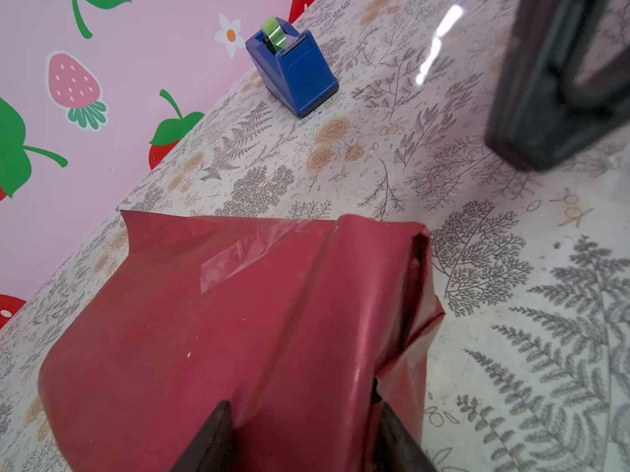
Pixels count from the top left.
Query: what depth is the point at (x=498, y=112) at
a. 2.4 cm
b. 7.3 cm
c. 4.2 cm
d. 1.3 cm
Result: b
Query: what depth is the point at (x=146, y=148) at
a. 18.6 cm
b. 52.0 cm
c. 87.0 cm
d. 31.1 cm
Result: b
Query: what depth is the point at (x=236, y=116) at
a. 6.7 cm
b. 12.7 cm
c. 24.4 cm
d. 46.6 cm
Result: d
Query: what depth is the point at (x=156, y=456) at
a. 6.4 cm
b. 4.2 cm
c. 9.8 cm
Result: c
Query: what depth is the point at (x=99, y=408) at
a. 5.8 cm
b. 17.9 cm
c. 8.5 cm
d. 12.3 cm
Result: d
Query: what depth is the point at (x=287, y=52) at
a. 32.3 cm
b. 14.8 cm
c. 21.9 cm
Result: a
